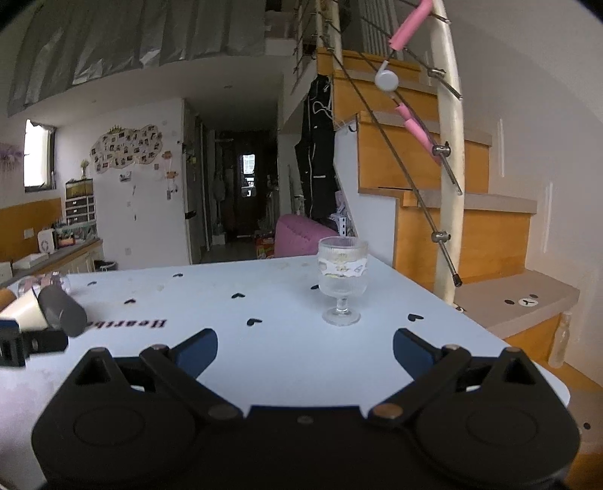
how far away is the spot at (333, 173) from the white railing post at (450, 150)
(Unit: centimeters) Roughly is fine. Number only. (Use "can't see it" if it's out of view.) -> 66
Tell me the distance from the viewpoint to the spot at (102, 285). (Unit: centimeters) Roughly is fine. Number only. -> 56
Give a pixel on the wooden staircase, and its distance along the optical axis in centimeters. (Use "can't see it" if it's out of view.) -> (493, 242), 71 centimeters
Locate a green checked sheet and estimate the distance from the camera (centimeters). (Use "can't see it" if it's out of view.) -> can't see it
